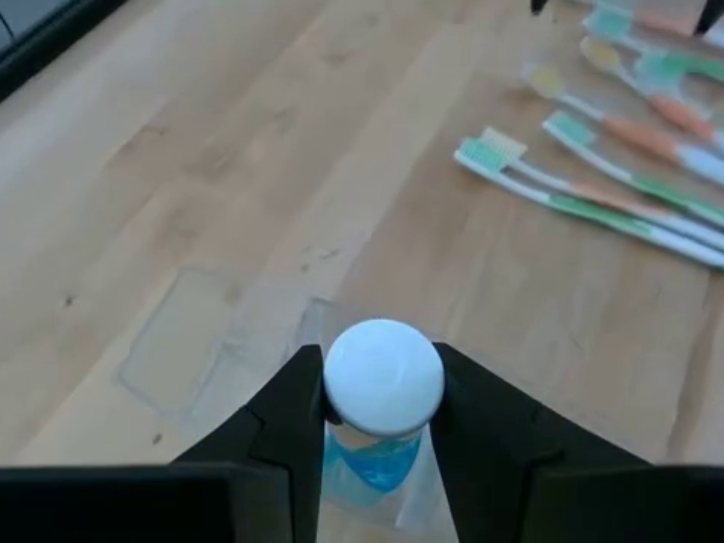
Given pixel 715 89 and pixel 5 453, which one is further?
pixel 715 89

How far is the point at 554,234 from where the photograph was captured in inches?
12.24

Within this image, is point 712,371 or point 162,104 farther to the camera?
point 162,104

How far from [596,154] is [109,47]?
38.1 cm

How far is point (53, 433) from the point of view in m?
0.24

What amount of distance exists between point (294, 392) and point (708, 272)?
12.20 inches

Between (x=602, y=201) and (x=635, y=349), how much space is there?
0.315ft

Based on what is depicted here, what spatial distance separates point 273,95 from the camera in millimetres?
363

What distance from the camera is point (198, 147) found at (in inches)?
13.22

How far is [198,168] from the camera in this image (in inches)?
12.86

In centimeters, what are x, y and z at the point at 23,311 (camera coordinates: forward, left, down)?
(27.1, 19.9, 2.4)

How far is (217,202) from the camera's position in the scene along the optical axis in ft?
1.03

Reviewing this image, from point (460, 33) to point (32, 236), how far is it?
1.157ft

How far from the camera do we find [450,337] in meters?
0.28

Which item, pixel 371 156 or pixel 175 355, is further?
pixel 371 156

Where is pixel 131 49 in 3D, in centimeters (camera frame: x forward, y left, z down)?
(38.4, 18.7, -18.1)

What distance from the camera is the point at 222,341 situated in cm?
26.8

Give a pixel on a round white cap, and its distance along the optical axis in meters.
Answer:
(382, 376), 0.089 meters
